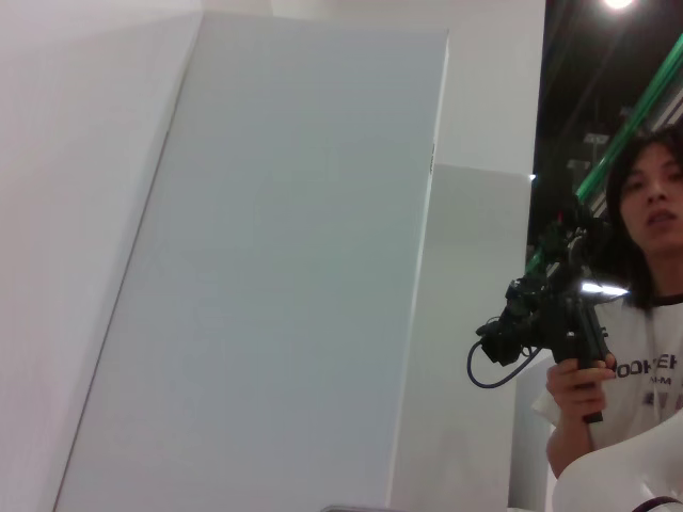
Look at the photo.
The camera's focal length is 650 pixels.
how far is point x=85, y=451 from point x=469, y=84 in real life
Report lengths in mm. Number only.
1952

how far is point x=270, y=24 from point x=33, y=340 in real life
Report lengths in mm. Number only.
601

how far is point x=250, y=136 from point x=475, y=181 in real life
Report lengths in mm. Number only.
1419

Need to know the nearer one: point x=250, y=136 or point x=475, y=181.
point x=250, y=136

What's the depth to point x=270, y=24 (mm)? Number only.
1013

